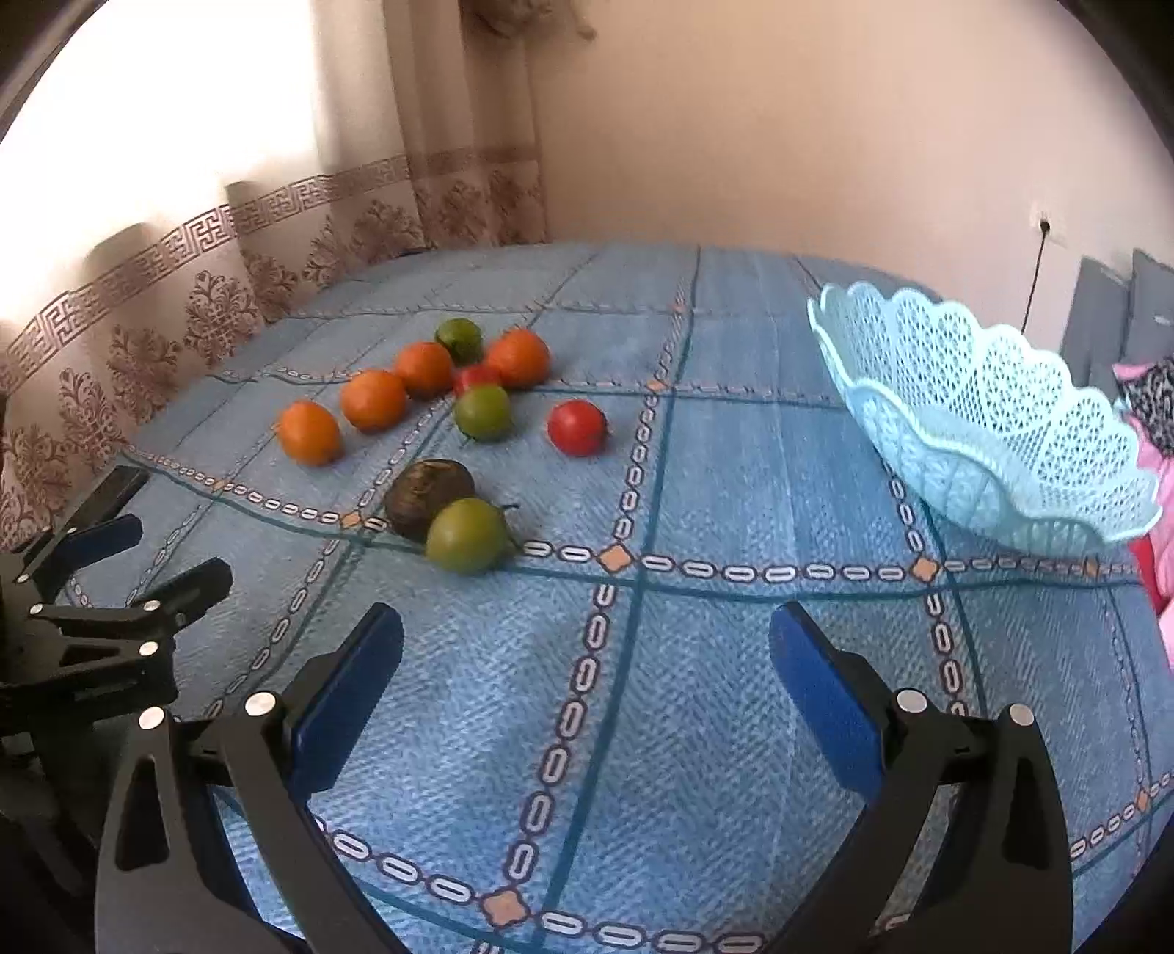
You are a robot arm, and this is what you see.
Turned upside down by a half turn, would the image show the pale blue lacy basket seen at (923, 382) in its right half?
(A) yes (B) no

B

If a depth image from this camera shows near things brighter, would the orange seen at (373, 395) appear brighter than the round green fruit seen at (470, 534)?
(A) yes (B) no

B

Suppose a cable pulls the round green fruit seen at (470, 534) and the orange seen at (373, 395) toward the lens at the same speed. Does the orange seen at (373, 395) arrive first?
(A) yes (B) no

B

